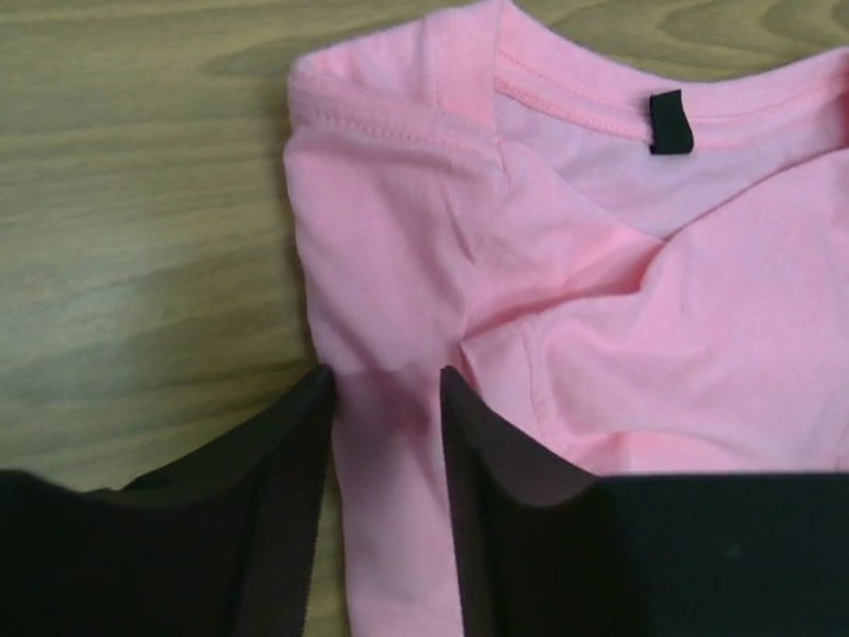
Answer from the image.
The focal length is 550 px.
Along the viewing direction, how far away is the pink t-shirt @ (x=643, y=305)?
175 millimeters

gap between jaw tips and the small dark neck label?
121 millimeters

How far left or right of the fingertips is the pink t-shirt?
82 millimeters right

